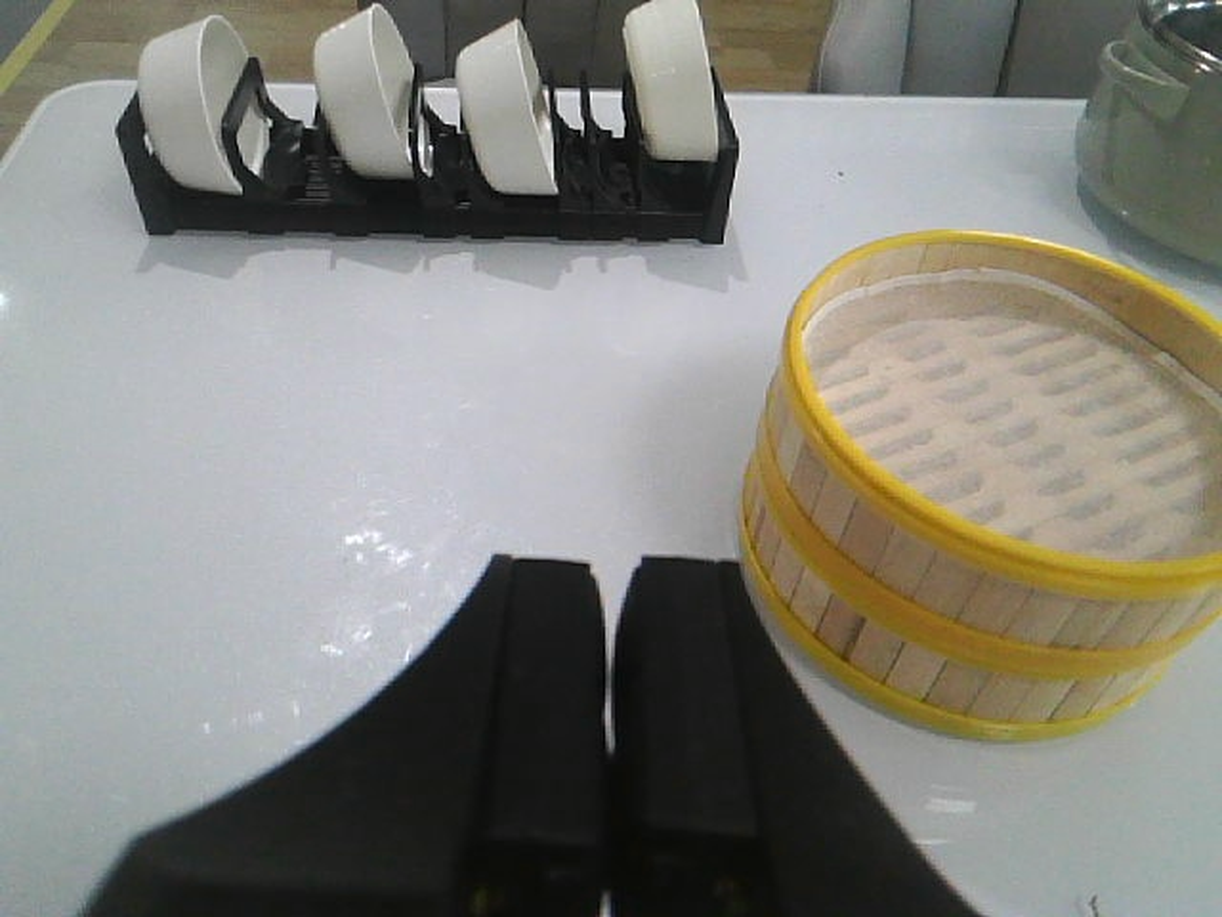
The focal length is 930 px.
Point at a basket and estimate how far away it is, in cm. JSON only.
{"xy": [892, 535], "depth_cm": 36.5}
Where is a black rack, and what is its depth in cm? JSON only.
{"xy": [621, 191], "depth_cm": 68.1}
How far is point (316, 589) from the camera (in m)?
0.452
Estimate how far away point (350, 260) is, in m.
0.636
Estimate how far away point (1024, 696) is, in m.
0.396
